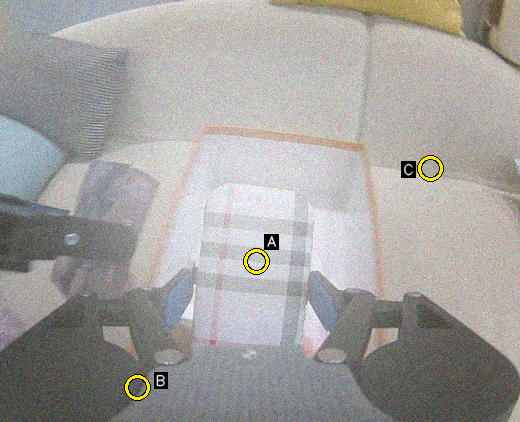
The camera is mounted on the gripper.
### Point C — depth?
Approx. 51.5 cm

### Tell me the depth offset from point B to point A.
Approx. 8.6 cm

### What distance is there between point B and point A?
Approx. 9.0 cm

